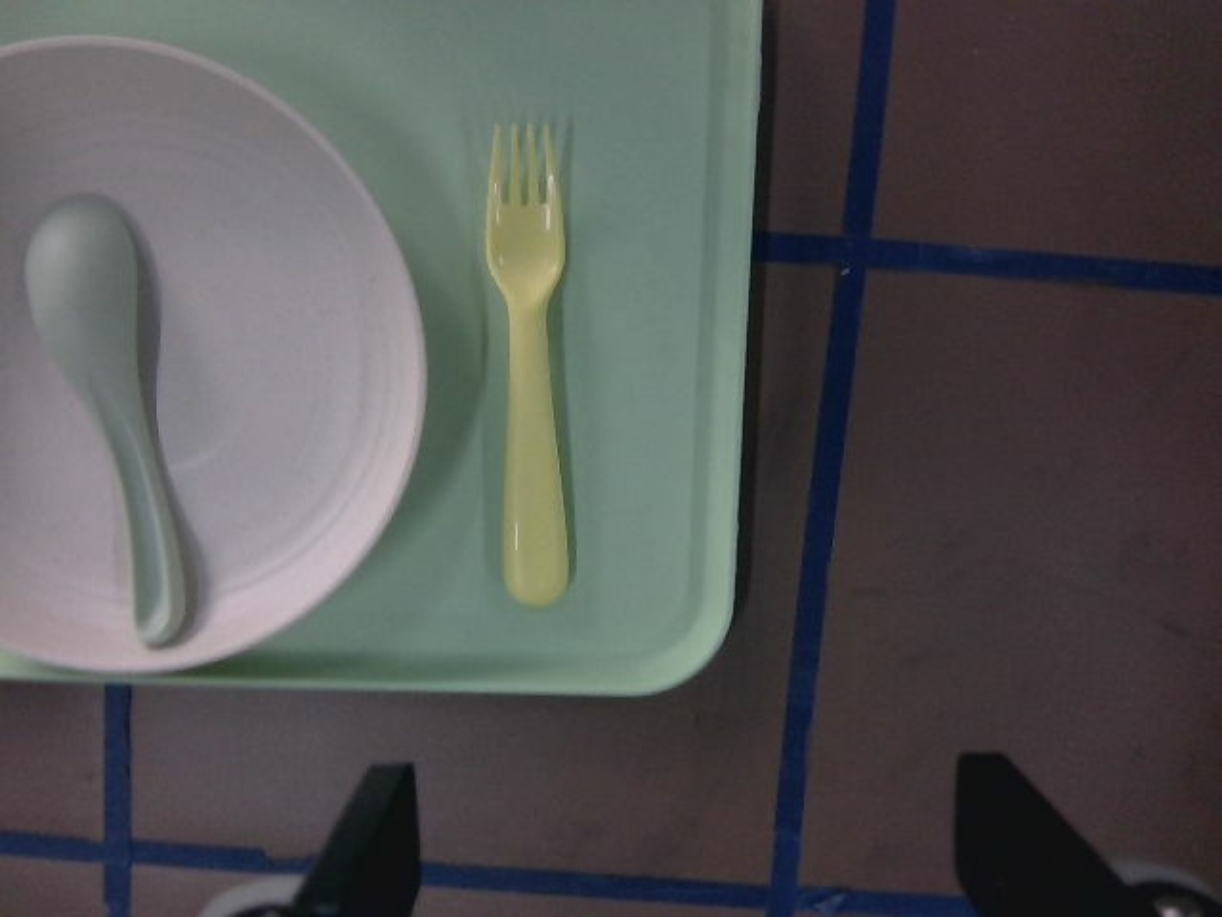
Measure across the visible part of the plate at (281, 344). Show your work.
Physical size ≈ 18.2 cm
Opposite edges: (212, 63), (212, 660)
Size in the image = 660 - 63 = 597 px
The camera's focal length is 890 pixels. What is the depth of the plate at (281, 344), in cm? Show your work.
Depth = focal length · physical size / size in the image = 890 · 18.2 / 597 = 27.1 cm
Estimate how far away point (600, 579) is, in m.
0.31
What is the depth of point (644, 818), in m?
0.32
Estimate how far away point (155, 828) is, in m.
0.32
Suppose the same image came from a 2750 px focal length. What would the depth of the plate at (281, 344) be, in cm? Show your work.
Depth = focal length · physical size / size in the image = 2750 · 18.2 / 597 = 83.8 cm
